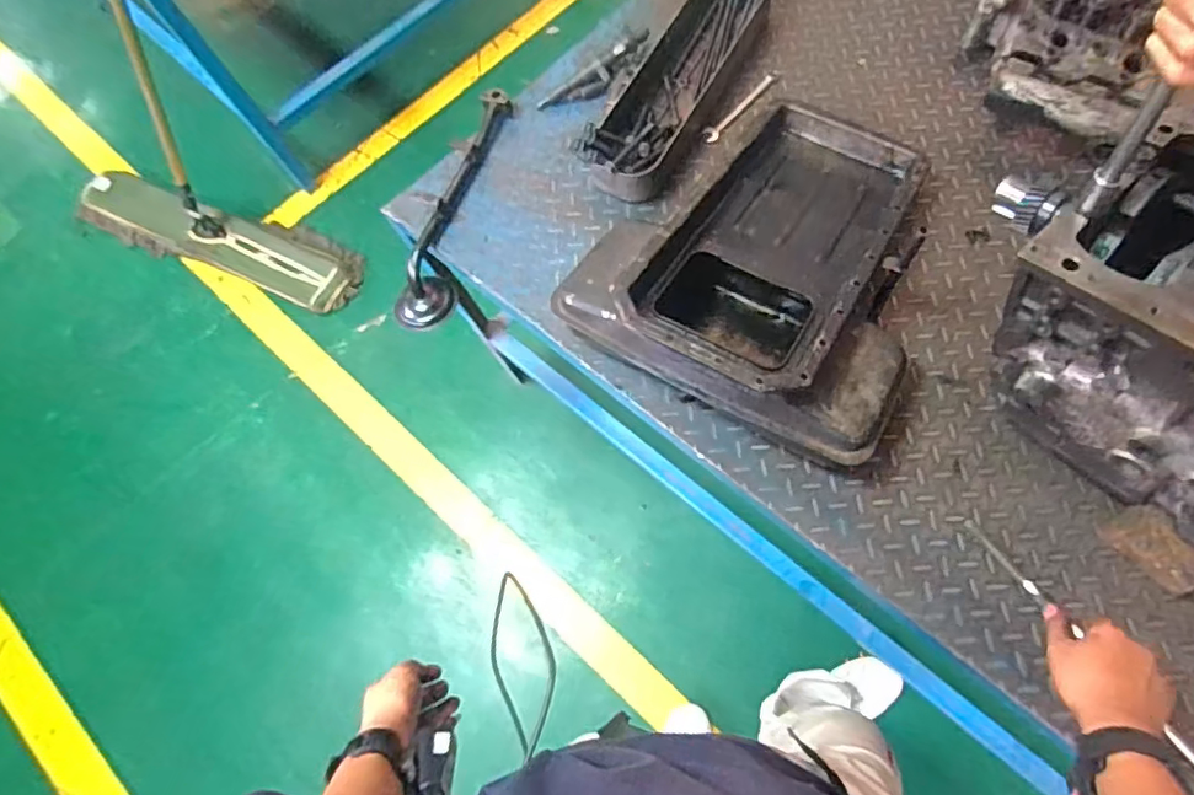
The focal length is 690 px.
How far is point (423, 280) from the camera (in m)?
1.017
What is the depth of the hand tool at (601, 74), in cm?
108.0
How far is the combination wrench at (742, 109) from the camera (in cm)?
108.0
